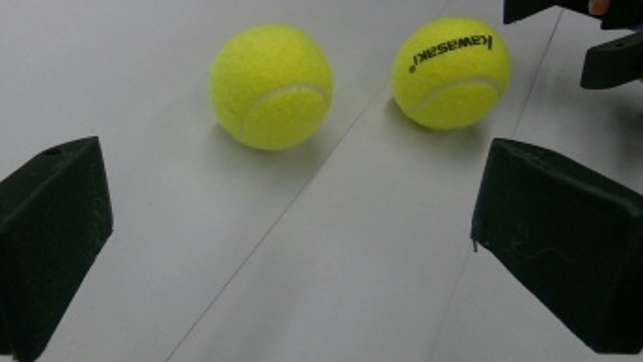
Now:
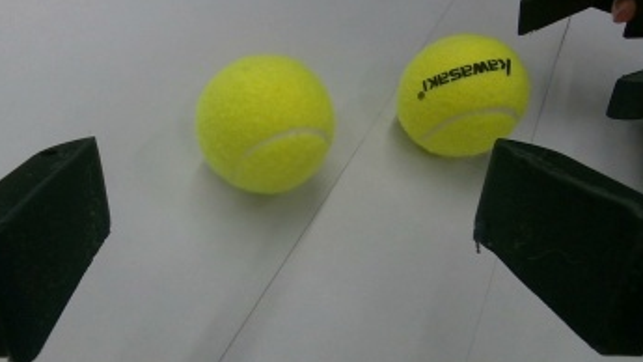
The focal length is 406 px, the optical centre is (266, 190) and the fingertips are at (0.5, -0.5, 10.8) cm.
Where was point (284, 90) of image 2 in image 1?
[288, 50]
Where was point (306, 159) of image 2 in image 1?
[306, 113]
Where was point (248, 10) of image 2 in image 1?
[259, 4]
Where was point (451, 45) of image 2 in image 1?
[440, 24]
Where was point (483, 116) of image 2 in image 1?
[467, 86]
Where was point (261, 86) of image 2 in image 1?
[268, 46]
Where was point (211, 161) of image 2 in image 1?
[222, 117]
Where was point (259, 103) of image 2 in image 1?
[266, 60]
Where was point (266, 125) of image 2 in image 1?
[271, 79]
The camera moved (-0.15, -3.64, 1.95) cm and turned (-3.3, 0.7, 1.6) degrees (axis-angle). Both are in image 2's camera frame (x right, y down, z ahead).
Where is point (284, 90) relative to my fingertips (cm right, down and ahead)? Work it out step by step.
In image 1: (288, 50)
Lens distortion: small
With the camera's turn undone = (288, 50) rotated by (3.3, -0.7, -1.6) degrees = (279, 23)
Shift in y = 23 − 90 = -67 px
Pixels from centre = 23 − 190 = -167 px
Depth = (focal length × move down − pixels from centre × move ahead) ÷ shift = (406 × (-3.64) − (-167) × 1.95) ÷ (-67) = (-1477.84 − (-325.65)) ÷ (-67) = -1152.19 ÷ (-67) = 17.2 cm
Right of the camera = (x − centre x) × depth ÷ focal length = (284 − 266) × 17.2 ÷ 406 = 0.8 cm
Down from the camera = (y − centre y) × depth ÷ focal length = (90 − 190) × 17.2 ÷ 406 = -4.2 cm
From the fingertips = (right, down, depth) − fingertips = (0.8, -4.2, 17.2) − (0.5, -0.5, 10.8) = (0.3, -3.7, 6.4) cm
Would closing now pinch that exact spot? no
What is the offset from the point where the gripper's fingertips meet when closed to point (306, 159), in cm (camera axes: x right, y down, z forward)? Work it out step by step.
In image 1: (306, 113)
Lens distortion: small
With the camera's turn undone = (306, 113) rotated by (3.3, -0.7, -1.6) degrees = (299, 88)
Shift in y = 88 − 159 = -71 px
Pixels from centre = 88 − 190 = -102 px
Depth = (focal length × move down − pixels from centre × move ahead) ÷ shift = (406 × (-3.64) − (-102) × 1.95) ÷ (-71) = (-1477.84 − (-198.9)) ÷ (-71) = -1278.94 ÷ (-71) = 18.0 cm
Right of the camera = (x − centre x) × depth ÷ focal length = (306 − 266) × 18.0 ÷ 406 = 1.8 cm
Down from the camera = (y − centre y) × depth ÷ focal length = (159 − 190) × 18.0 ÷ 406 = -1.4 cm
From the fingertips = (right, down, depth) − fingertips = (1.8, -1.4, 18.0) − (0.5, -0.5, 10.8) = (1.3, -0.9, 7.2) cm
Would closing now pinch that exact spot? no
